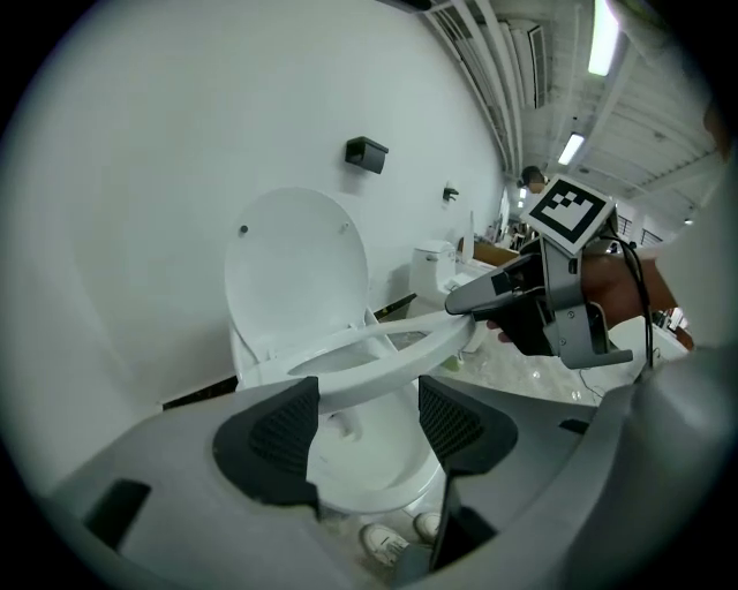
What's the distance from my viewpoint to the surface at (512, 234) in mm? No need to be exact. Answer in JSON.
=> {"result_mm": 4554}
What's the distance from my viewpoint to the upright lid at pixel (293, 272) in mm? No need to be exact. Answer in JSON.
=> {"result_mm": 395}
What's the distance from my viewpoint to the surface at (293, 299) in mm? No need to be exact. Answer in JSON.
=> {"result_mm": 406}
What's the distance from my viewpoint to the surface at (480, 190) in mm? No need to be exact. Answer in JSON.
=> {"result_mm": 2180}
